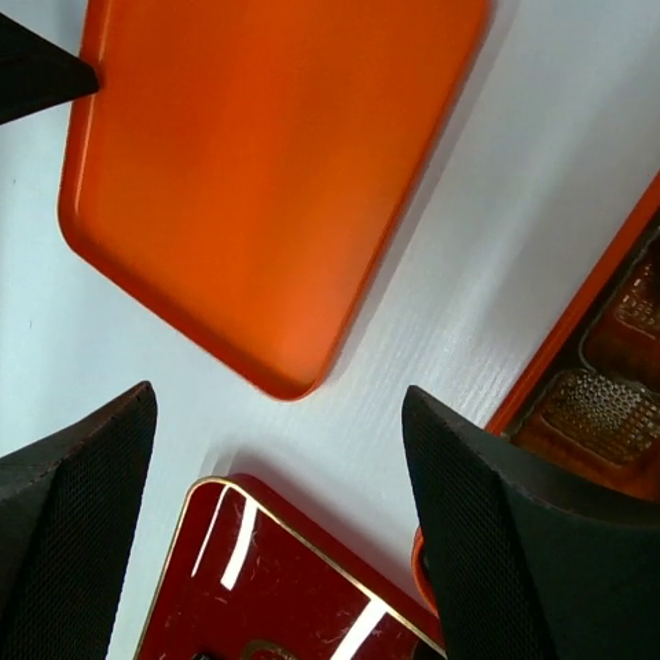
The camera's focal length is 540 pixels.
Laterally, the orange lid located at x=248, y=150 lies away from the gripper tips by 1.5 cm left.
